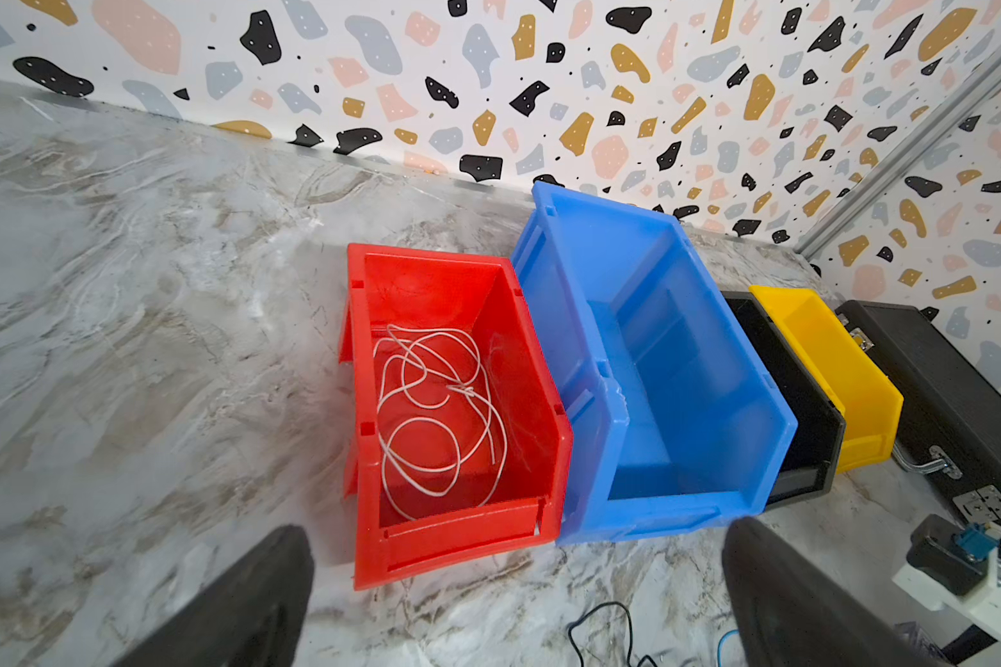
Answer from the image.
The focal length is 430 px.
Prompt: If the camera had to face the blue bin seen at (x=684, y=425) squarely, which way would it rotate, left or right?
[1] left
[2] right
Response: 2

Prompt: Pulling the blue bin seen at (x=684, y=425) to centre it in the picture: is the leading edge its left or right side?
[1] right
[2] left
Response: 2

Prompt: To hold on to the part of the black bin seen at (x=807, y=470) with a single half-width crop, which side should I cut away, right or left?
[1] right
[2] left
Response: 2

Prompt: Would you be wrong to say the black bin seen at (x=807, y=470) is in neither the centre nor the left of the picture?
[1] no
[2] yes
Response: 1

